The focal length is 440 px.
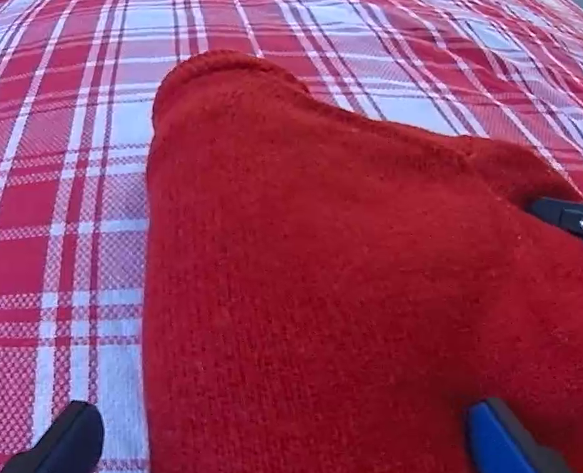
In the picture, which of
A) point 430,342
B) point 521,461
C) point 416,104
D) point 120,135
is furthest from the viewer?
point 416,104

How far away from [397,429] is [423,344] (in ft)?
0.083

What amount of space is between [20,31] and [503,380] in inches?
18.74

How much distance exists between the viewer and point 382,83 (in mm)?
294

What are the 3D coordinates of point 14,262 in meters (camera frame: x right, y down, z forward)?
(-0.124, 0.009, 0.168)

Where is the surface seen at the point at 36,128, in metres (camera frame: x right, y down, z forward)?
(-0.159, -0.072, 0.236)

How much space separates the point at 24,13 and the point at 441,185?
484 mm

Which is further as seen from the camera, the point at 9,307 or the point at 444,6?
the point at 444,6

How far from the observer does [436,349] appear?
0.113m

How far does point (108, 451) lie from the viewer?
122 mm

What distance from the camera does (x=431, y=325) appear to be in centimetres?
11.7

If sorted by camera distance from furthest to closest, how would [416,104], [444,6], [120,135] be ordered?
1. [444,6]
2. [416,104]
3. [120,135]

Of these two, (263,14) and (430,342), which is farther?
(263,14)

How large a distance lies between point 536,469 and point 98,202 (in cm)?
20.2

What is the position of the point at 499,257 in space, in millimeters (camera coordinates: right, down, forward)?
(73, 6, 141)

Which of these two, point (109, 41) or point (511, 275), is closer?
point (511, 275)

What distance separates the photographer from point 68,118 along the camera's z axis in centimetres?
24.3

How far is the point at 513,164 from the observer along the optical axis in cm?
20.1

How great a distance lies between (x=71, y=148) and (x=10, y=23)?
29.2 cm

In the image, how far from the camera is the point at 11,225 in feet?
0.598

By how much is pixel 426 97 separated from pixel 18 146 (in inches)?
10.60

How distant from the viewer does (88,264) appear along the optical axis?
172mm

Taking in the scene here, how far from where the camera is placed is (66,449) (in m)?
0.082
